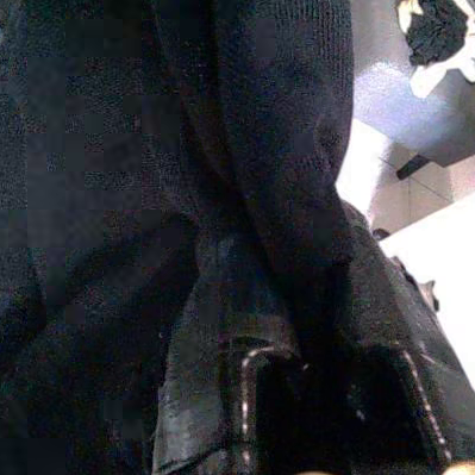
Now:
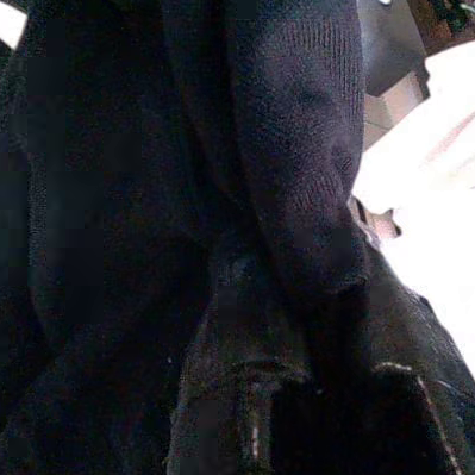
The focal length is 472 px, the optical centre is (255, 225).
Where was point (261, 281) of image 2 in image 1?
on the gripper
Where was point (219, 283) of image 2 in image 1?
on the gripper
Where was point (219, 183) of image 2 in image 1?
on the gripper
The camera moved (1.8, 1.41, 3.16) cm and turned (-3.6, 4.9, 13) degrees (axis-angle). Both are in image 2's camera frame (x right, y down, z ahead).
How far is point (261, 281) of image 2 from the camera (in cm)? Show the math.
Match in image 1: it moves with the camera, so can't triangulate
Depth by eye ≈ 6.5 cm
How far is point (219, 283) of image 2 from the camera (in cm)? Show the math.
Match in image 1: it moves with the camera, so can't triangulate
Depth by eye ≈ 6.6 cm
